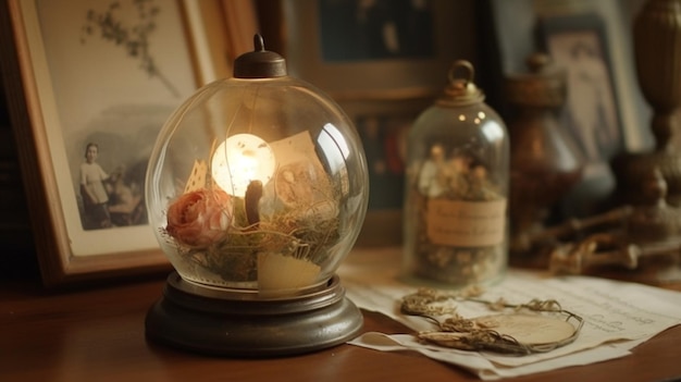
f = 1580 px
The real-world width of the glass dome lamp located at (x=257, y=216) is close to 0.5 feet.
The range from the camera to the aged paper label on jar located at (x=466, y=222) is 4.0 feet.
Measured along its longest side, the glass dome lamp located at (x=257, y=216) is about 0.7 feet.
